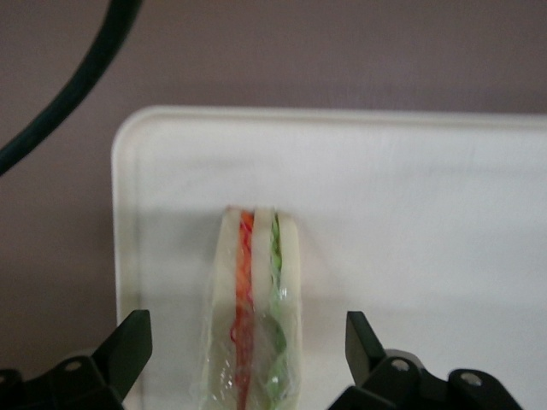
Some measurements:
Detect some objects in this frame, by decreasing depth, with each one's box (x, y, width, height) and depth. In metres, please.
- white tray: [113, 107, 434, 303], 0.217 m
- wrapped sandwich: [200, 208, 102, 202], 0.187 m

